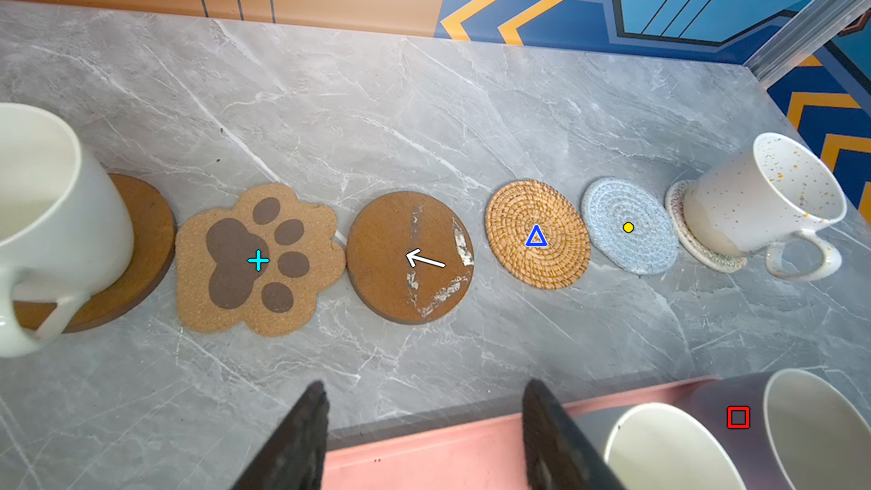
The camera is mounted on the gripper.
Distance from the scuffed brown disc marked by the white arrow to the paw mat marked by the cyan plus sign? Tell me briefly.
Roughly 11.7 cm in a straight line.
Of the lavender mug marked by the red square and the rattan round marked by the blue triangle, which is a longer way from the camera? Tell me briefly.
The rattan round is further.
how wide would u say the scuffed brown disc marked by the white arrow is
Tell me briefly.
roughly 10.8 cm
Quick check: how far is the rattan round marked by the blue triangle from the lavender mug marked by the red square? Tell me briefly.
About 18.1 cm.
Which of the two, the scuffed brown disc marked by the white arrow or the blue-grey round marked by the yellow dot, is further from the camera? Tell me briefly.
The blue-grey round is more distant.
